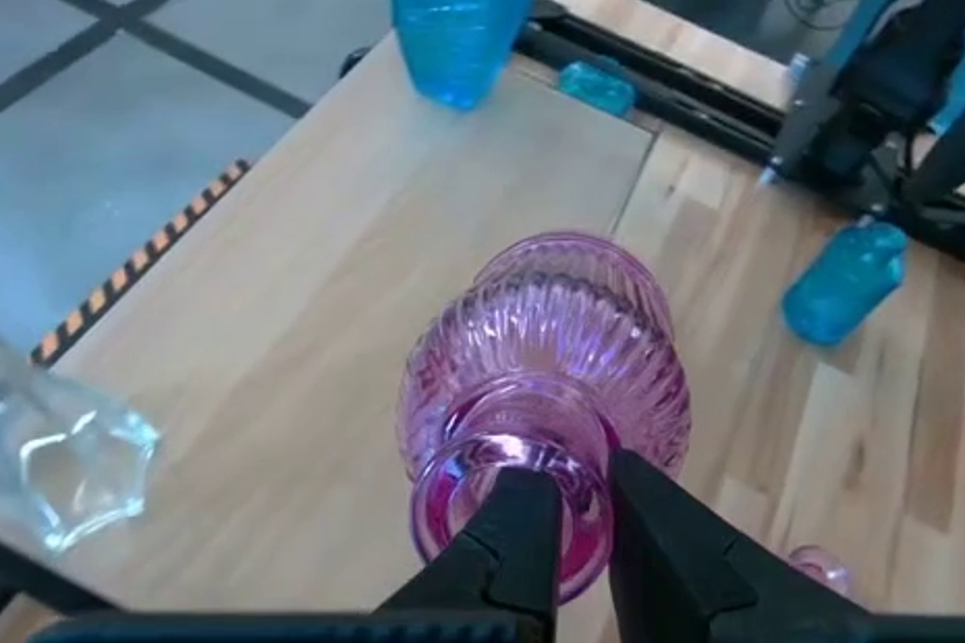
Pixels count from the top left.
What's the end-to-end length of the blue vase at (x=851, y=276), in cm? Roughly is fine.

Approximately 12 centimetres

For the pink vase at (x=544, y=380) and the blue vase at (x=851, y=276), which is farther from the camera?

The blue vase

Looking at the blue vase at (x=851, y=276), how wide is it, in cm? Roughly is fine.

Approximately 6 centimetres

